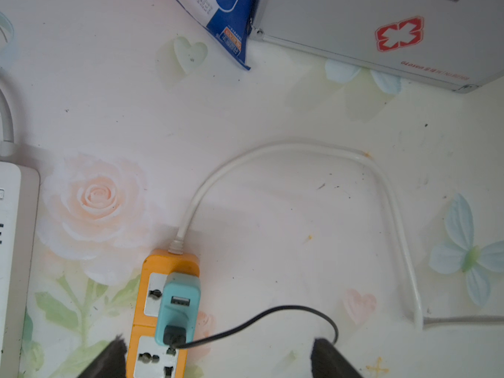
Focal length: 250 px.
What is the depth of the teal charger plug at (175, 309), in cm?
17.6
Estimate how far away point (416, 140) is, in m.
0.27
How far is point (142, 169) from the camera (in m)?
0.24
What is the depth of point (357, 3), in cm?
19.8
